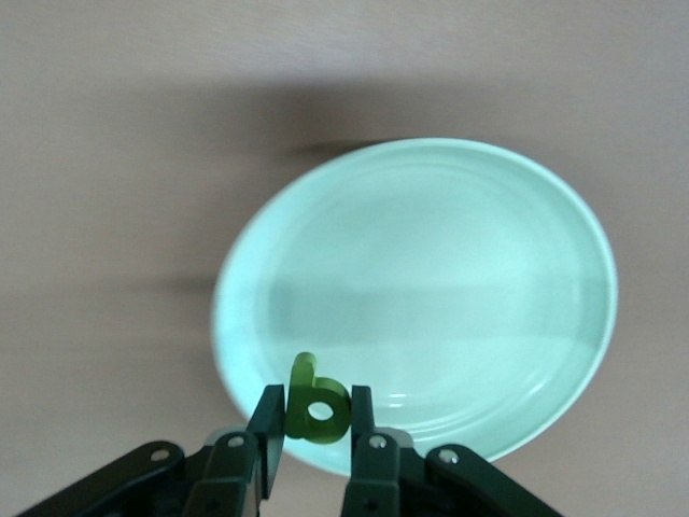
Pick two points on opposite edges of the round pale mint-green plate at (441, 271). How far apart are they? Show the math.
True span: about 19.0 cm
Edge pixels: (230, 250), (610, 332)
Span in the image = sqrt((610 - 230)^2 + (332 - 250)^2) = 389 px
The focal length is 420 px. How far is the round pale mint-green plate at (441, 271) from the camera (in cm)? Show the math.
Depth = focal length * true span / span in the image = 420 * 19.0 / 389 = 20.5 cm
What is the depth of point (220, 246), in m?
0.212
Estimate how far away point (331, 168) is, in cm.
17.6
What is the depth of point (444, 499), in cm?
10.3
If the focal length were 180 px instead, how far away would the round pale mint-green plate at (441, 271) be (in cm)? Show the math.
Depth = focal length * true span / span in the image = 180 * 19.0 / 389 = 8.8 cm
